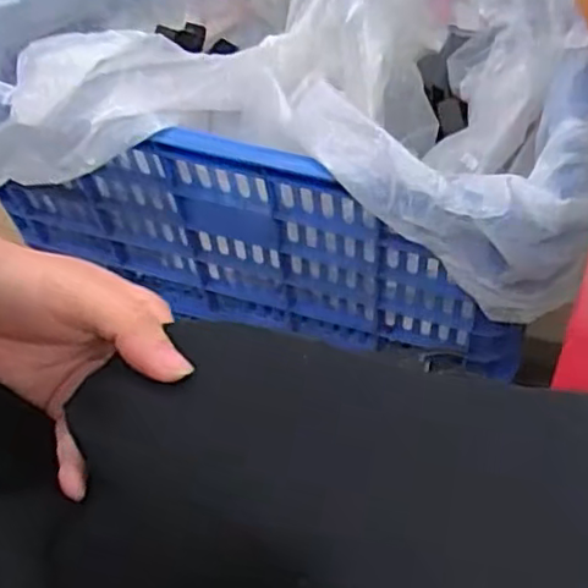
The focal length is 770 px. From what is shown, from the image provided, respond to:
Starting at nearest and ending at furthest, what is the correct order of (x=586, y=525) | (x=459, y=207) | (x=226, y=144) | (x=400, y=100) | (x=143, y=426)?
1. (x=586, y=525)
2. (x=143, y=426)
3. (x=459, y=207)
4. (x=226, y=144)
5. (x=400, y=100)

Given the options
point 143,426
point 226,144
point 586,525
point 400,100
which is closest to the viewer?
point 586,525

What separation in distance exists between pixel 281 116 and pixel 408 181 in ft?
0.407

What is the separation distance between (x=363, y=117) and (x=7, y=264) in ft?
1.088

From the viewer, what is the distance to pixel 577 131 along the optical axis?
0.593 meters

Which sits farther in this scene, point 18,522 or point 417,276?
point 417,276

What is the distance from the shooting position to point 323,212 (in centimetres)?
66.5

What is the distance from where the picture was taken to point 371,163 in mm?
581

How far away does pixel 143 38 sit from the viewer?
64.2 cm

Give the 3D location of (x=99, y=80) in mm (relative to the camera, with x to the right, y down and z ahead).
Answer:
(-156, -175, 635)

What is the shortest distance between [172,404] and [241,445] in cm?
3.1

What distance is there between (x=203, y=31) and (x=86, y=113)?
0.354 m

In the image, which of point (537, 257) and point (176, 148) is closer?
point (537, 257)

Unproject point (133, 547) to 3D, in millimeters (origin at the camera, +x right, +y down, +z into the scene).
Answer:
(-59, 94, 303)

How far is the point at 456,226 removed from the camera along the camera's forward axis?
558mm

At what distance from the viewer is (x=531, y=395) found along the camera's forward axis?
30.1 centimetres

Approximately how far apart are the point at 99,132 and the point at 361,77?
0.832ft

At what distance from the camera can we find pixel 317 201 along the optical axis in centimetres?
66.1

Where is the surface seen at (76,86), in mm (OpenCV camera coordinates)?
(-171, -166, 624)

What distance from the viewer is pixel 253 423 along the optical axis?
0.304 meters

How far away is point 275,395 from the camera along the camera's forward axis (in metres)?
0.308

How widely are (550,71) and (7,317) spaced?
1.702 feet

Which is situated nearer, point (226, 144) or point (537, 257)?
point (537, 257)
